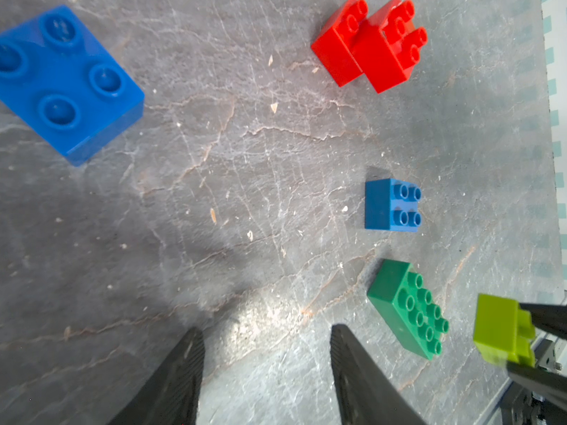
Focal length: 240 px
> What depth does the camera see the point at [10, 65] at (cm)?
5.8
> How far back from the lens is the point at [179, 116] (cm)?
10.2
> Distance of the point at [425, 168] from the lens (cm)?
22.4
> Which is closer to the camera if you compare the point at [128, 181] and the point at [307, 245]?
point at [128, 181]
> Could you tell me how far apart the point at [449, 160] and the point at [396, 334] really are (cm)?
17.0
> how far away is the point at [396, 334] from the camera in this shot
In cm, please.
18.7
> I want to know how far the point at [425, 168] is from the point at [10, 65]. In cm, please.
26.1
